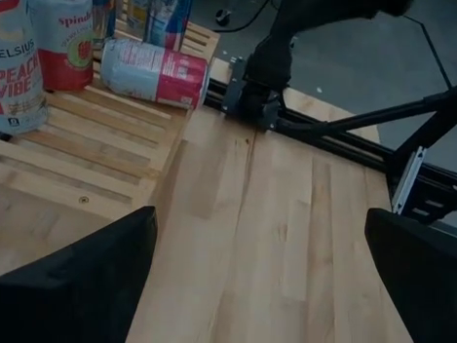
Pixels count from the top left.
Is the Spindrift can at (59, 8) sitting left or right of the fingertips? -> That's left.
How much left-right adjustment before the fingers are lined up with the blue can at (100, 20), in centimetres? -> Roughly 18.9 centimetres to the left for the blue can at (100, 20).
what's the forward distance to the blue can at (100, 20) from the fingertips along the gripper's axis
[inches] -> 13.4 inches forward.
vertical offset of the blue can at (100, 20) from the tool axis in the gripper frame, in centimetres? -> For the arm to point straight at the blue can at (100, 20), its up/down shift in the gripper's own frame is 9.8 centimetres up.
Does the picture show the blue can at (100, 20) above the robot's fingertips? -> Yes.
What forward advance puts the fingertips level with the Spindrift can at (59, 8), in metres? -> Something like 0.231 metres.
